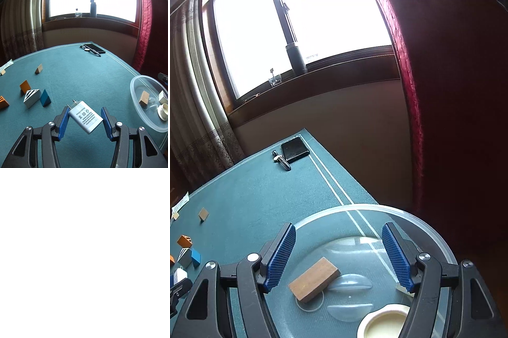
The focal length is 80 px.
Camera-to-white power adapter near [85, 117] range (millimeters)? Use a full sentence.
Answer:
The white power adapter near [85, 117] is at a depth of 98 mm.
I need to know which of point [95, 20] and the green table near [72, 77] is farther from the camera. Use a full sentence.
Answer:
In terms of distance to the camera, between point [95, 20] and the green table near [72, 77] the larger belongs to point [95, 20].
How far back from the lens is point [82, 124] (millimeters)? Use a full sentence.
Answer:
The scene depth at point [82, 124] is 92 mm.
Next: point [125, 121] or point [104, 82], which is closer to the camera? Use a full sentence.
Answer:
Between point [104, 82] and point [125, 121], the nearer to the camera turns out to be point [125, 121].
